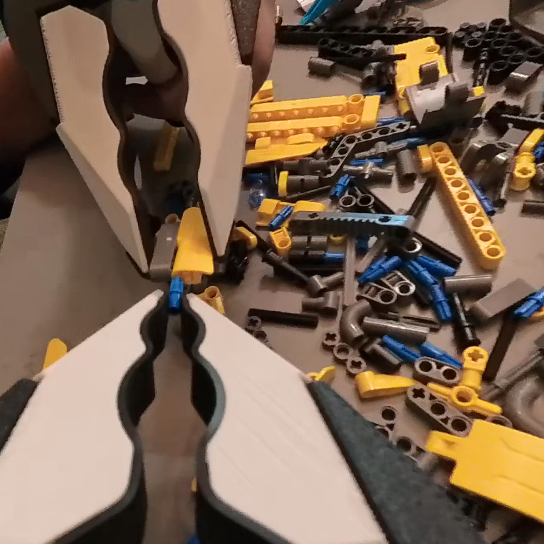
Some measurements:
- How far is point 185,373 from where the picture was taken in metres?
= 0.198
- What depth would a depth sensor at the camera report for point 339,34 in metres?
= 0.317
- What distance is point 261,495 from the camera at in metres?
= 0.068
- What's the range from the camera to point 33,535 in metres?
= 0.054
- Now determine: point 255,72 or point 360,481, which is farther from the camera?
= point 255,72
- So how far away from us is point 340,236 in this picture in metres?
= 0.228
- Report the point-to-point distance between point 261,495 and point 255,72. [metres]
= 0.180
